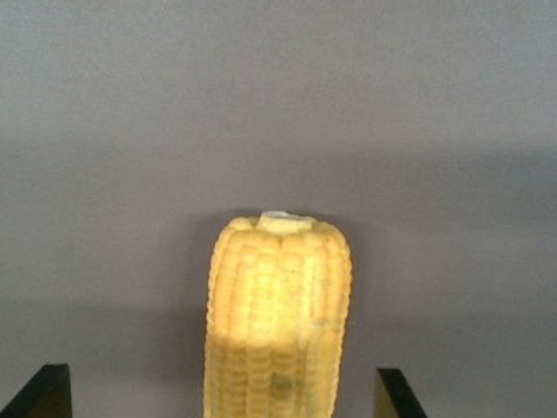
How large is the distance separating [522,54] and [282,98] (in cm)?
9.2

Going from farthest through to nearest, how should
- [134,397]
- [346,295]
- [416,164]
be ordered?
[134,397] → [416,164] → [346,295]

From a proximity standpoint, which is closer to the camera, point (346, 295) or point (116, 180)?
point (346, 295)

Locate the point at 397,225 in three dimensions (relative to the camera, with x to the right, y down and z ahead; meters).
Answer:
(0.048, 0.006, 0.211)

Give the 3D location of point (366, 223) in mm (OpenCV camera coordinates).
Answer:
(35, 6, 211)

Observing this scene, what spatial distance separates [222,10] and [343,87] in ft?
0.180

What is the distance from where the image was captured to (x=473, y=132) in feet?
0.663

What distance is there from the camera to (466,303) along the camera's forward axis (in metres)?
0.218

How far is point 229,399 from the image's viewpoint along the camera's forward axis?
183 mm

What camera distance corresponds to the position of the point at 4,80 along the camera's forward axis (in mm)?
200

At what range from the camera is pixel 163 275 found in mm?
217

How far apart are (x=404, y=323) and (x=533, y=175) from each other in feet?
0.260

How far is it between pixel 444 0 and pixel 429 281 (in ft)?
0.362

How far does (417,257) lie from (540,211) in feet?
0.169

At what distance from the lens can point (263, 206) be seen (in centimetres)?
21.0

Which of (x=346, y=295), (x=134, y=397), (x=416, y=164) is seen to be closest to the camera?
(x=346, y=295)

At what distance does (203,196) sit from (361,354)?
0.095 metres

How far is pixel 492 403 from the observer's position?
0.749 feet

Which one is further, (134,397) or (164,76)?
(134,397)

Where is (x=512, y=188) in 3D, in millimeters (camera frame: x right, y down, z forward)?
(92, -8, 207)

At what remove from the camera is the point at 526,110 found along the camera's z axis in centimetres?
20.0

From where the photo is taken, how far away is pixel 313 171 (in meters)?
0.207
